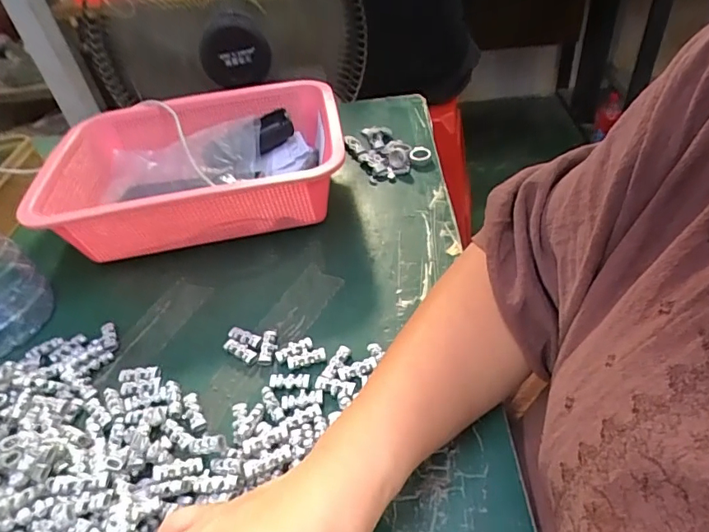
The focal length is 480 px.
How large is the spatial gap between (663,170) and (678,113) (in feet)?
0.08

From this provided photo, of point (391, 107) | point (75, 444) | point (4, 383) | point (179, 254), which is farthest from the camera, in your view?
point (391, 107)

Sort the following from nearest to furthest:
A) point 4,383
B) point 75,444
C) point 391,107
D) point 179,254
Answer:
point 75,444 → point 4,383 → point 179,254 → point 391,107

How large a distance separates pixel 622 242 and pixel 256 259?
34.3 cm

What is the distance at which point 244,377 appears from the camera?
0.38 meters

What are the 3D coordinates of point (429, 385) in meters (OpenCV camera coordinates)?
(0.043, 0.069, 0.275)

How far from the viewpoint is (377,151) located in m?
0.59

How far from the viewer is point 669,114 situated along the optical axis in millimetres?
200

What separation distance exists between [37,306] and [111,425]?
0.18m

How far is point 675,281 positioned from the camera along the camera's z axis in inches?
7.43

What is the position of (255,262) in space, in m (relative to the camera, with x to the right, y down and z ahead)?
(-0.096, -0.004, 0.480)

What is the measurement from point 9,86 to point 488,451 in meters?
1.82

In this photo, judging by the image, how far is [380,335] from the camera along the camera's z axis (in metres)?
0.39

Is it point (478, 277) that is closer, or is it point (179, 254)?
point (478, 277)

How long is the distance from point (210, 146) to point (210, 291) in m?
0.17

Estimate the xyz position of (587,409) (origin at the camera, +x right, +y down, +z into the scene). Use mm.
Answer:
(106, 65, 213)

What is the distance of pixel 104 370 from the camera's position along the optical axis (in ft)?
1.33

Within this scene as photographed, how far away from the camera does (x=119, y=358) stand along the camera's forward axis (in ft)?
1.35

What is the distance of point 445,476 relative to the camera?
0.992ft

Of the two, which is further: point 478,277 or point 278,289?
point 278,289

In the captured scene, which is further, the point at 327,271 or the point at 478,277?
the point at 327,271

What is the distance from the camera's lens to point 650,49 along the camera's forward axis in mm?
1642

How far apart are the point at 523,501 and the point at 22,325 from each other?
43.6cm
